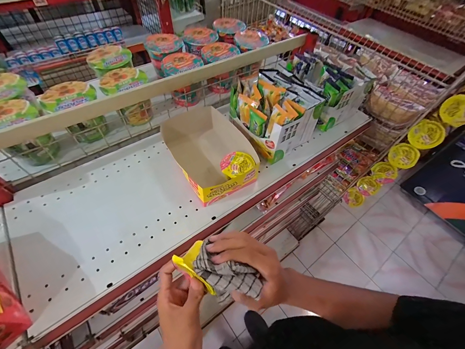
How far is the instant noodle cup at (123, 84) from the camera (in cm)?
56.5
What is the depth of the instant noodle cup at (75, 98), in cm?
51.7
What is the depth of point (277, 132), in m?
0.476
